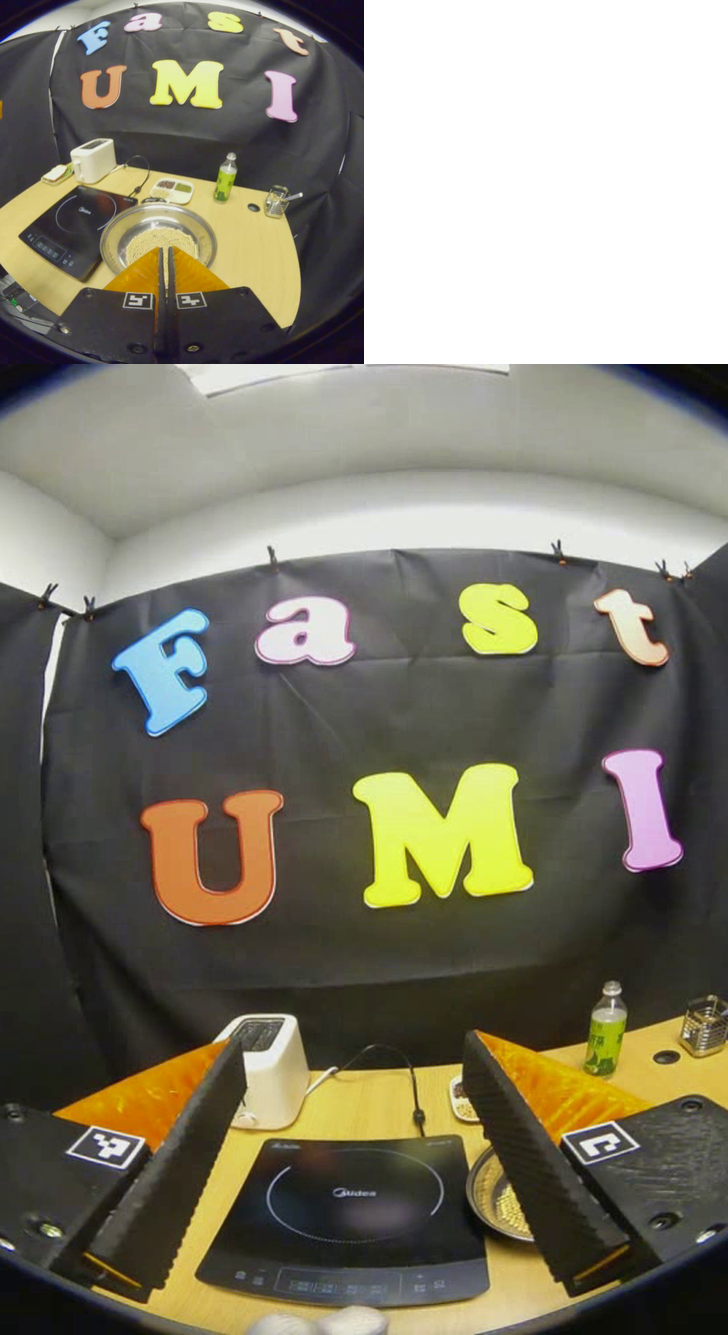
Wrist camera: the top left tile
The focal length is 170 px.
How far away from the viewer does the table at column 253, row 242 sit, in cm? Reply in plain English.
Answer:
Seen from the camera, the table at column 253, row 242 lies at a depth of 44 centimeters.
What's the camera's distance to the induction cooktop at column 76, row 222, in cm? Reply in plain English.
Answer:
The induction cooktop at column 76, row 222 lies at roughly 37 centimeters from the camera.
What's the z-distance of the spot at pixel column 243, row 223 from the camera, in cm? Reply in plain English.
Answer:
The spot at pixel column 243, row 223 sits 53 centimeters from the camera.
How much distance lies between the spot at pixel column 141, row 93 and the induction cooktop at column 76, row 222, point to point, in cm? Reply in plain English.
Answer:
The real-world distance between the spot at pixel column 141, row 93 and the induction cooktop at column 76, row 222 is approximately 74 centimeters.
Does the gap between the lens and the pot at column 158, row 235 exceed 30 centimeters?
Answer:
Yep.
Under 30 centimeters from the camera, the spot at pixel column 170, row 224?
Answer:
Nope.
